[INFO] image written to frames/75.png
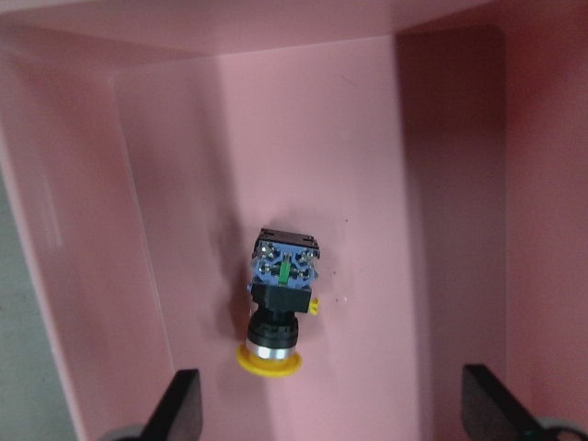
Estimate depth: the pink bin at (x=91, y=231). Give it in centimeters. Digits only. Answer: 19.3
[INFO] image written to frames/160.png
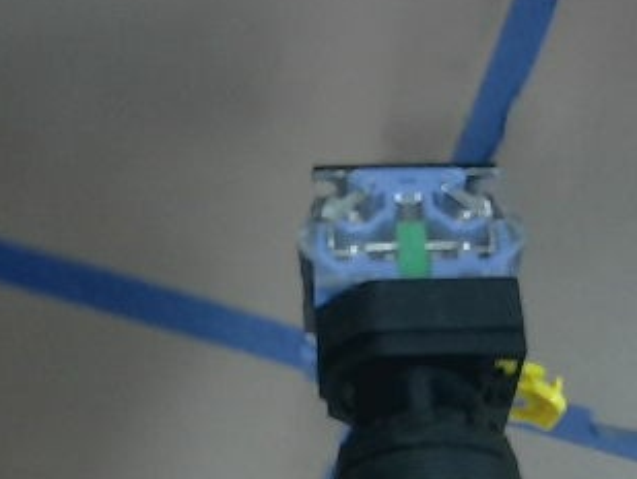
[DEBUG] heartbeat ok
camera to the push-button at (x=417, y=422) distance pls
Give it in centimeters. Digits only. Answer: 13.6
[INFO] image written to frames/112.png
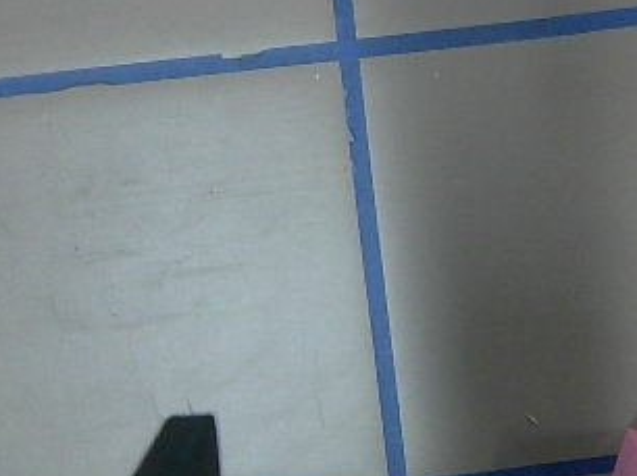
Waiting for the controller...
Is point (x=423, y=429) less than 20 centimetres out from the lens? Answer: No.
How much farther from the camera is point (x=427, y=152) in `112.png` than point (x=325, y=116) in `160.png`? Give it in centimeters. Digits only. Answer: 28.3
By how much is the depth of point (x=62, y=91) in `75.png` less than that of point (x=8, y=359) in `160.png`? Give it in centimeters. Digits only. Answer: 3.6
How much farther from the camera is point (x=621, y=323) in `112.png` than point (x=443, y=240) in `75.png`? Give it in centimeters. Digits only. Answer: 24.2
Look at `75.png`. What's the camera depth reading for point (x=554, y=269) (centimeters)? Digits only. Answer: 22.6
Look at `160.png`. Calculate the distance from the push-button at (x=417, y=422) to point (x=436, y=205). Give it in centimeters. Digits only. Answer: 3.9
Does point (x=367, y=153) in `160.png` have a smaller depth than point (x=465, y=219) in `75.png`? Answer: Yes.
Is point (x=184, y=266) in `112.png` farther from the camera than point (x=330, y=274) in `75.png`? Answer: Yes.
